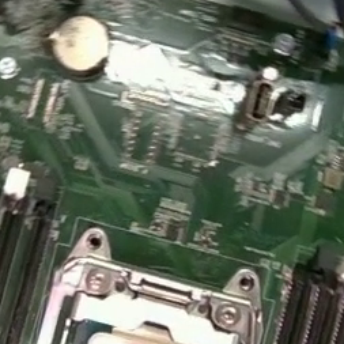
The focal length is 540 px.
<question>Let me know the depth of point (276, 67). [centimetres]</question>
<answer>Approximately 20.7 centimetres.</answer>
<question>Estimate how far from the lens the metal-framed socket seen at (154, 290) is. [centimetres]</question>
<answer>I'd estimate 18.6 centimetres.</answer>
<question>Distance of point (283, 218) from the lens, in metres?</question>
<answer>About 0.201 metres from the camera.</answer>
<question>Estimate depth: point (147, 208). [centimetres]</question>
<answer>Its depth is about 19.5 centimetres.</answer>
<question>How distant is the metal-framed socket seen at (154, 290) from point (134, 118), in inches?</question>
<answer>Roughly 2.4 inches.</answer>
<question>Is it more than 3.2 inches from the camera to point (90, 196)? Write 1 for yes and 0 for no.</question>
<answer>1</answer>
